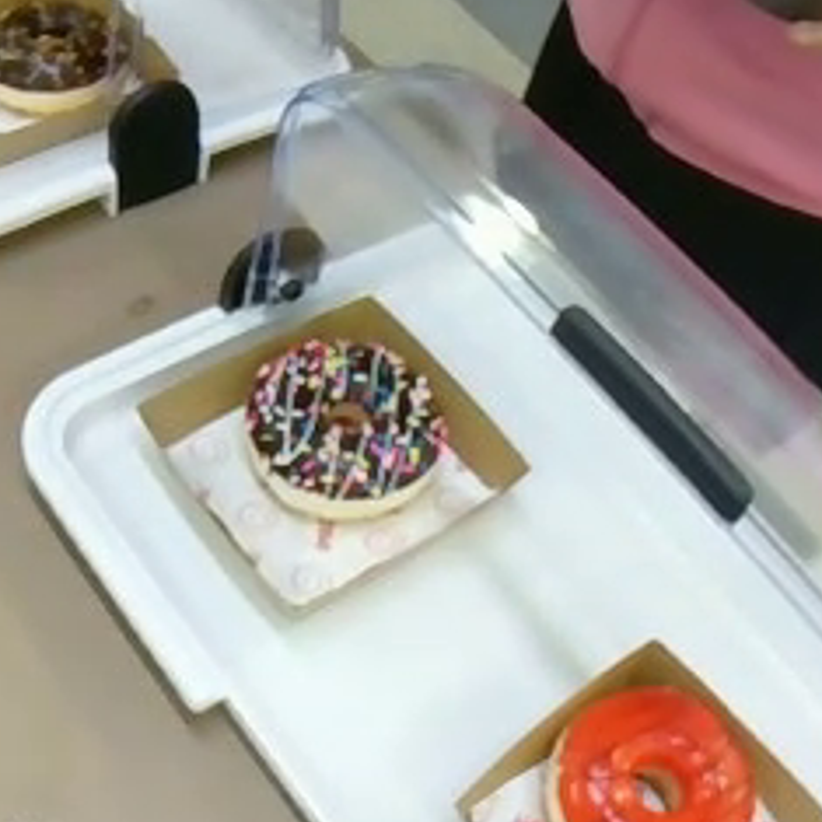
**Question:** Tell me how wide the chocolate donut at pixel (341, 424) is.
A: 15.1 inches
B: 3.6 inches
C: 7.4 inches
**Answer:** B

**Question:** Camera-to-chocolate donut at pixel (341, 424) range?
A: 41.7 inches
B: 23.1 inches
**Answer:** B

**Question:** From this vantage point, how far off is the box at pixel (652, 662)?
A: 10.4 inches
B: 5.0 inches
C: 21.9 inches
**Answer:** C

